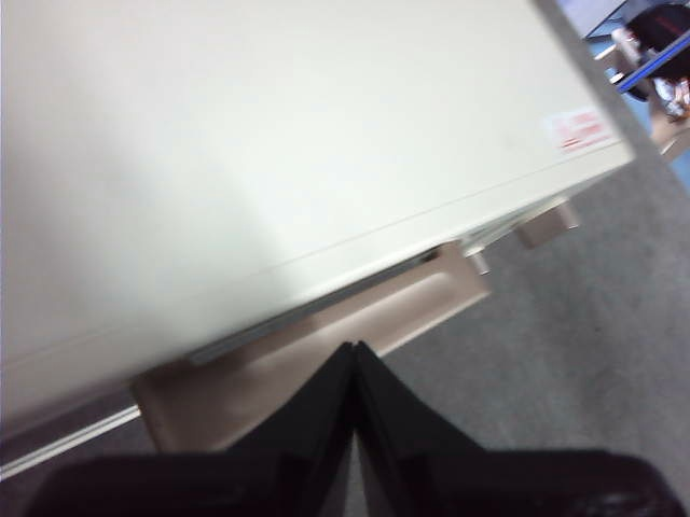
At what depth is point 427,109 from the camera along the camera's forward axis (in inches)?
8.66

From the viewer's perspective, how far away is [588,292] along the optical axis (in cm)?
55.4

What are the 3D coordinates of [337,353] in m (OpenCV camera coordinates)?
(-0.004, 0.024, 0.121)

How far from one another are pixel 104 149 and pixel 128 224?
0.085ft

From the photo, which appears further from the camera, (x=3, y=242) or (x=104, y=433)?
(x=104, y=433)

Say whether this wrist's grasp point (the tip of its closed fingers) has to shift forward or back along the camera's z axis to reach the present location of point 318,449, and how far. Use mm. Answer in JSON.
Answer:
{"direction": "back", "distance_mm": 43}

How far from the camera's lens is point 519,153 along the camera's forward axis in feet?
0.780

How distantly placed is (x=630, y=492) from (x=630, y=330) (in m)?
0.591

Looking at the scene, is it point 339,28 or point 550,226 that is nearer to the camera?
point 339,28

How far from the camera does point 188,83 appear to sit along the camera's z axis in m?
0.170

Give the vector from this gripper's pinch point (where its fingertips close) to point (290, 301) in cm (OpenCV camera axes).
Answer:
(-2.1, -1.6, 3.4)

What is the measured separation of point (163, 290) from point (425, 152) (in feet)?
0.401

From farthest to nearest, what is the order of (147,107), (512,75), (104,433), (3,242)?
1. (104,433)
2. (512,75)
3. (147,107)
4. (3,242)

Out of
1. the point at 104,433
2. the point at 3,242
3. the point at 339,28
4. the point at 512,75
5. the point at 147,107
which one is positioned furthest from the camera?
the point at 104,433

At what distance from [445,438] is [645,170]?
2.520ft

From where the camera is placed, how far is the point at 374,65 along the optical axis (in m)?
0.215

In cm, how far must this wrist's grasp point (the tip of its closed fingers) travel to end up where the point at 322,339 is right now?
4.4

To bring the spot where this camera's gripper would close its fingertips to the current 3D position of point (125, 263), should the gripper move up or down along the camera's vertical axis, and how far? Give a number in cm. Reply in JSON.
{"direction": "up", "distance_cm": 2.8}

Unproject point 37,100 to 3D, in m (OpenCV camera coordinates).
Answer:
(-0.094, -0.047, 0.146)

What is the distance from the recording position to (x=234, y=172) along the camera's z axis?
165 millimetres

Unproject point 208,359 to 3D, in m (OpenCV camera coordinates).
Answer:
(-0.044, 0.030, 0.149)

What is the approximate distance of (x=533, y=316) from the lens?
0.499 meters

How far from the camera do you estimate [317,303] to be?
6.74 inches

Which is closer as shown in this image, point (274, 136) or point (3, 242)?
point (3, 242)

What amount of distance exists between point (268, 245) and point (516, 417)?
360 mm

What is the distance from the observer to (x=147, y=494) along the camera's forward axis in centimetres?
5.2

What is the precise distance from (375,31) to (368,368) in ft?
0.561
